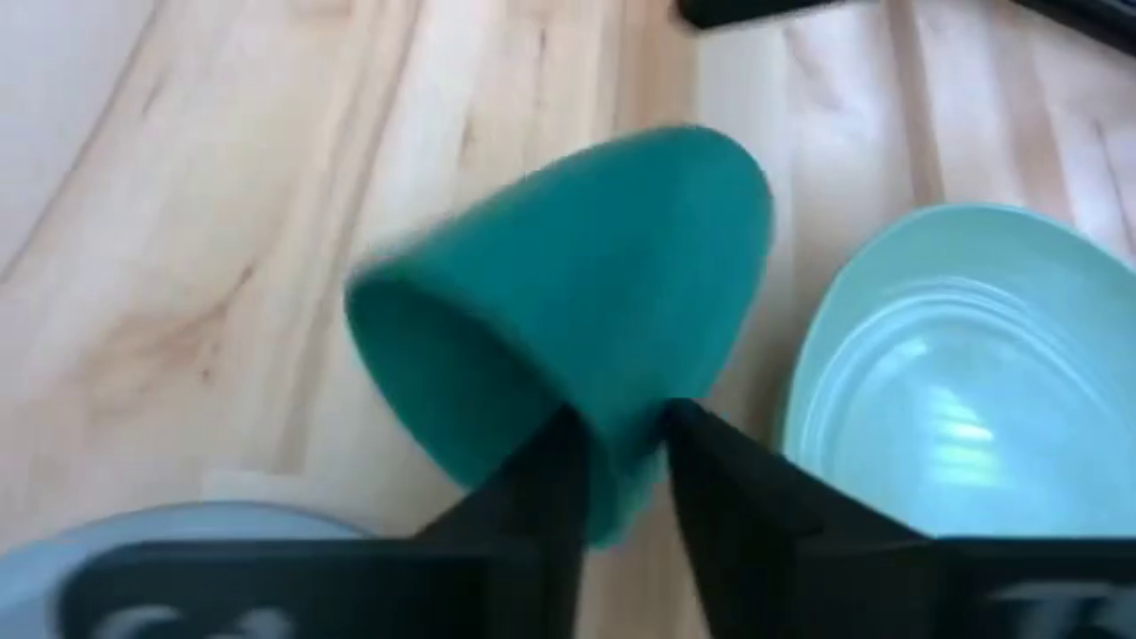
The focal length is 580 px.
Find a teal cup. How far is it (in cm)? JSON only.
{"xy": [565, 300], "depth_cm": 9.6}
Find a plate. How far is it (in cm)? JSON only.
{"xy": [961, 416], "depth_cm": 21.6}
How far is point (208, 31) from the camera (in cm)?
17.6
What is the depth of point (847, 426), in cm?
19.3
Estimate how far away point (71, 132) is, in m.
0.15
